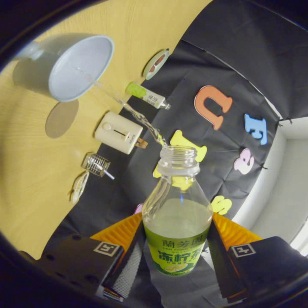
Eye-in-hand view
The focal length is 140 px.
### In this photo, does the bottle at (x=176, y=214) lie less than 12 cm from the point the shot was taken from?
Yes.

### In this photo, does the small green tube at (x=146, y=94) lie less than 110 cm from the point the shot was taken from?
Yes.

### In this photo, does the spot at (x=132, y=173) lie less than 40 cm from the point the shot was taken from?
No.

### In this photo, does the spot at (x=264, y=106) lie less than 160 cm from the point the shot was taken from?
Yes.

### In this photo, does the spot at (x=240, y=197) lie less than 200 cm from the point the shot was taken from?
Yes.

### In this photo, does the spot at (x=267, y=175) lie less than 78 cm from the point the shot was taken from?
No.

